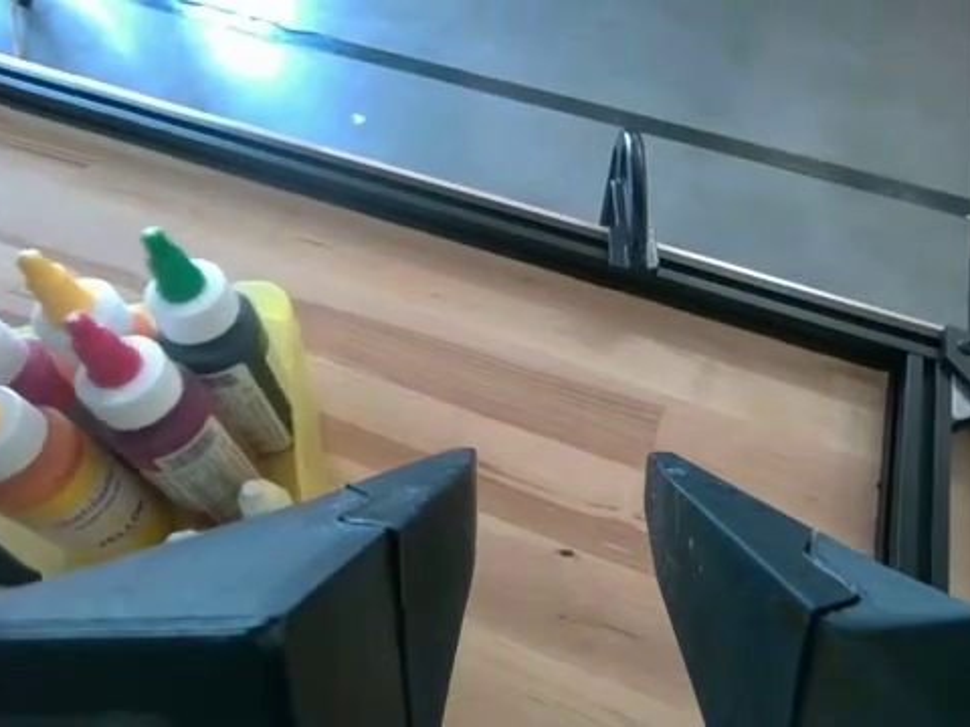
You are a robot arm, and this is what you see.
Question: Tap the bottle at <35, 471> on its right side, camera view. Does the bottle at <35, 471> end up farther or closer, relative to the white cap at <192, 322>?
Answer: Farther

Question: Which side edge of the frame is the white cap at <192, 322> farthest from: left or right?
Answer: Right

Question: If this photo were flipped upside down, would the white cap at <192, 322> appear above the bottle at <35, 471>?
Answer: No

Question: Which of the white cap at <192, 322> or the bottle at <35, 471> has the larger y coordinate if y increases downward in the image?
Answer: The bottle

Question: Scanning sideways across the image, starting from which edge, left or right, would the bottle at <35, 471> turn up later?
Answer: Right

